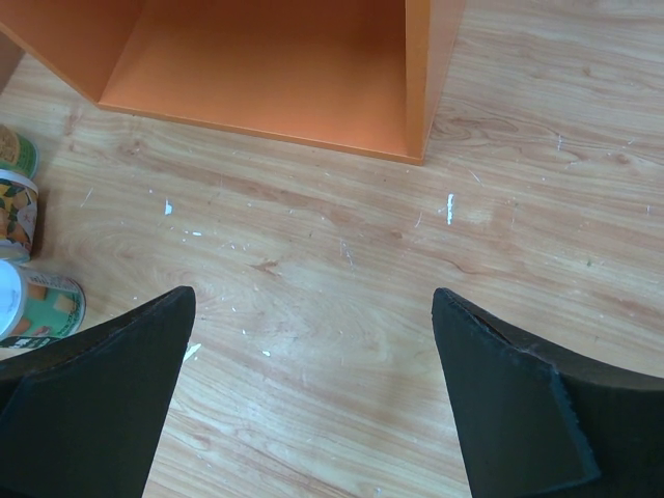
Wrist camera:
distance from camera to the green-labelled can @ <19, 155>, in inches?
15.8 in

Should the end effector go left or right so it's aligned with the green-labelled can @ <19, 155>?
Left

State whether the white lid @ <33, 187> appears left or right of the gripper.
Left

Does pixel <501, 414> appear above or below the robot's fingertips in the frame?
Below

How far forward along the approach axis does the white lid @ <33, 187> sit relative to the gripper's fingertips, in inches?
8.4 in

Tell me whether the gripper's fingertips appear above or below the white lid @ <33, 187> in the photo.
Below

